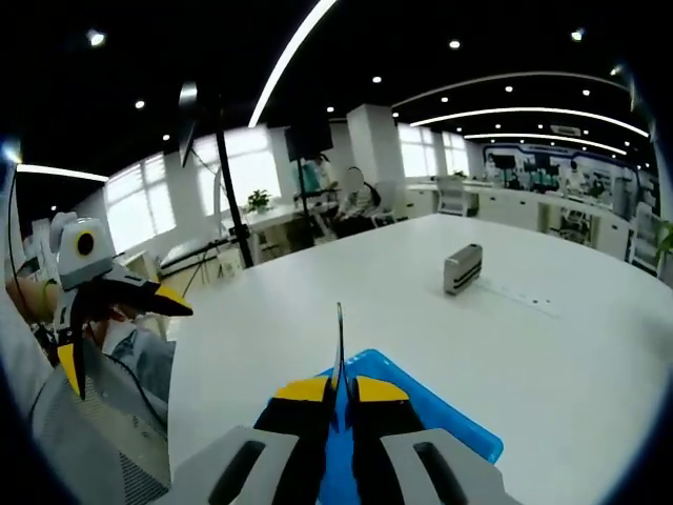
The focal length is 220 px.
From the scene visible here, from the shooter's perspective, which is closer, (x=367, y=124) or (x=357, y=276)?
(x=357, y=276)

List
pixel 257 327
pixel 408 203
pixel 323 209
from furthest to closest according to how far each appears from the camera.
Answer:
1. pixel 408 203
2. pixel 323 209
3. pixel 257 327

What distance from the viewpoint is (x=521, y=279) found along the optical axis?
1.190ft

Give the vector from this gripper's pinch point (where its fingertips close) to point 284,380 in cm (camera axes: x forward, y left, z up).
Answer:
(12.8, 7.4, -7.9)

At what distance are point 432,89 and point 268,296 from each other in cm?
427.6

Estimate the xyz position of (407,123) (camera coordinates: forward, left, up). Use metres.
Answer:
(4.460, -1.698, 3.639)

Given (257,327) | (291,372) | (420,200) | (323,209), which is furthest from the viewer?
(420,200)

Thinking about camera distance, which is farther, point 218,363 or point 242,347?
point 242,347

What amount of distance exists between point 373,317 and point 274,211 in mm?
2455

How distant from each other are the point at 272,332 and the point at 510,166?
5460 millimetres

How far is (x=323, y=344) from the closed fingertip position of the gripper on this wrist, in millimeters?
192

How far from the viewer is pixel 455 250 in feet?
1.84

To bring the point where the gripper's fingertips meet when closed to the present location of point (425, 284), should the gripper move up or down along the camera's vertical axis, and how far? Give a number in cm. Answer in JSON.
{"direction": "up", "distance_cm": 3.2}

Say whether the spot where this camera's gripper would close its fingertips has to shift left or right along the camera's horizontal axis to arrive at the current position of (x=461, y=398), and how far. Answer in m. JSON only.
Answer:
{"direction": "right", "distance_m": 0.127}

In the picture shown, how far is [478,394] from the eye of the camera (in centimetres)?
18.0

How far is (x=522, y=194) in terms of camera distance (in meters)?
1.75

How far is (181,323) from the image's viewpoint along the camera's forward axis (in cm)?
40.9

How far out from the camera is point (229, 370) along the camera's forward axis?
273mm

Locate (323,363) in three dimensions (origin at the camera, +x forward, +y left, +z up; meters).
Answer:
(0.275, 0.021, -0.123)

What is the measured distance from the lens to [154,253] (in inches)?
123.99

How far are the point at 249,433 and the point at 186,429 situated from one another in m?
0.25

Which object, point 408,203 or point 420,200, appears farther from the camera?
point 408,203

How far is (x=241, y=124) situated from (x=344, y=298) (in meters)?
4.54

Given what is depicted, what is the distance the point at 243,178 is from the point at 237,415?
4332mm

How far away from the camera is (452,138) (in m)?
5.15

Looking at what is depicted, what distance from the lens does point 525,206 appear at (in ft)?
5.34

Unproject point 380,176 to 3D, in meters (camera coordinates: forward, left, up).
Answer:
(3.753, -0.749, 1.712)
